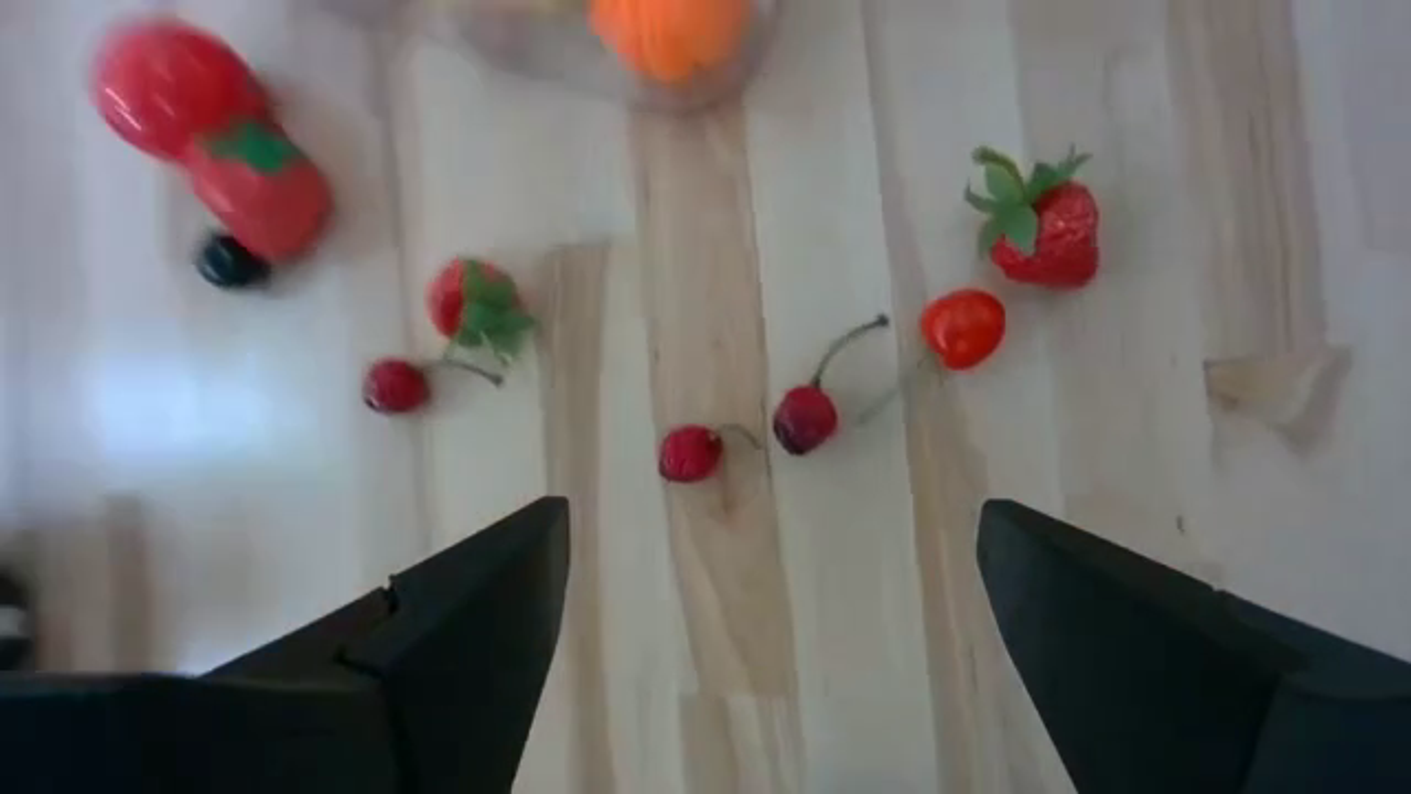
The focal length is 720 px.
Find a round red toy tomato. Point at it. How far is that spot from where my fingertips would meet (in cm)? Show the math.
Where the fingertips would meet: pixel (777, 529), depth ≈ 11.0 cm
Round red toy tomato: pixel (173, 80), depth ≈ 26.7 cm
Ahead = object depth − fingertip depth = 26.7 − 11.0 = 15.7 cm
Right of the fingertips ≈ -21.4 cm
Down from the fingertips ≈ -14.1 cm
Distance = √(ahead² + right² + down²) = √(15.7² + (-21.4)² + (-14.1)²) = 30.1 cm
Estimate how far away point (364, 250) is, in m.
0.289
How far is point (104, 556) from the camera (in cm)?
31.9
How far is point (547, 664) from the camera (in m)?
0.096
